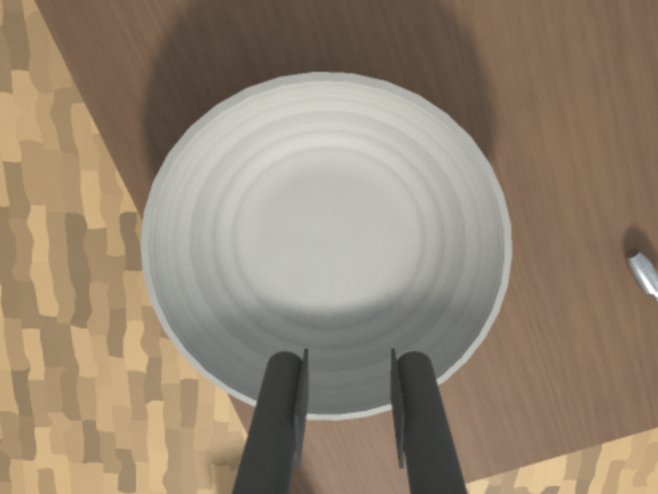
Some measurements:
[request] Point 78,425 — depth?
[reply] 27.7 cm
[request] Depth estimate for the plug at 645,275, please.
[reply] 23.2 cm
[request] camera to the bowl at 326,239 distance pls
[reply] 23.5 cm
